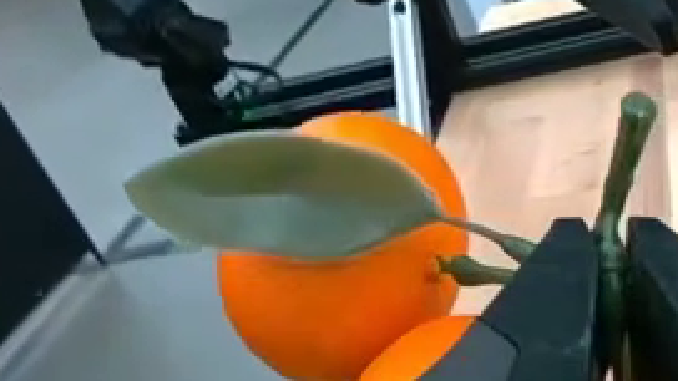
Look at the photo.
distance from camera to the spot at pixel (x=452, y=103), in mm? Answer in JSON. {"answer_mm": 682}
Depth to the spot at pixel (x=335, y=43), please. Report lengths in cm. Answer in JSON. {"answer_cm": 334}
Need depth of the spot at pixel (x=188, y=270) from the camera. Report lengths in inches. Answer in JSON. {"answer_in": 93}
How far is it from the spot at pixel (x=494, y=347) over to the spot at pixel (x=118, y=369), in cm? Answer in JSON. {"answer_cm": 214}
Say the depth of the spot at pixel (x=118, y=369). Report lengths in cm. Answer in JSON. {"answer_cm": 211}
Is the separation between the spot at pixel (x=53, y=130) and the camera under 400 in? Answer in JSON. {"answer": true}
